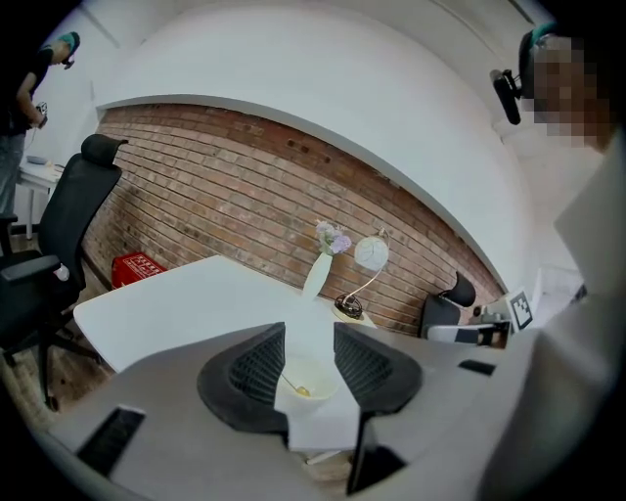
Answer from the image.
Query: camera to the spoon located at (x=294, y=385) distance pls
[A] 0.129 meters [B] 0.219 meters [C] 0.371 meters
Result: [B]
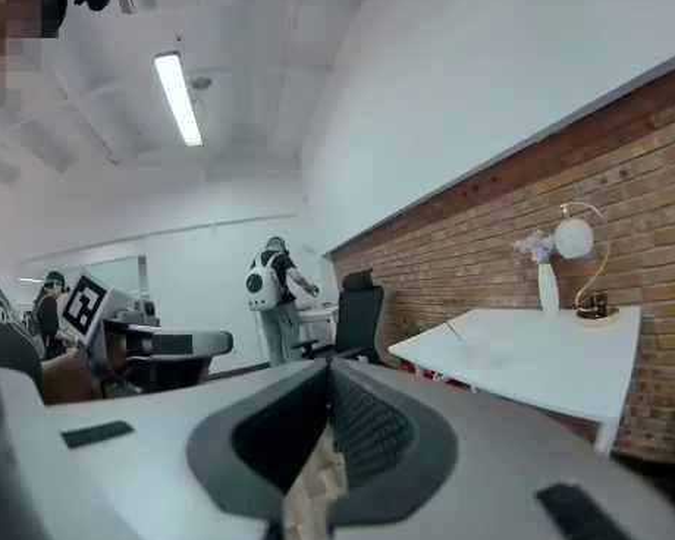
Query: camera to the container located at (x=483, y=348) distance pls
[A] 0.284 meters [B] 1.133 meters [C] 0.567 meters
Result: [C]
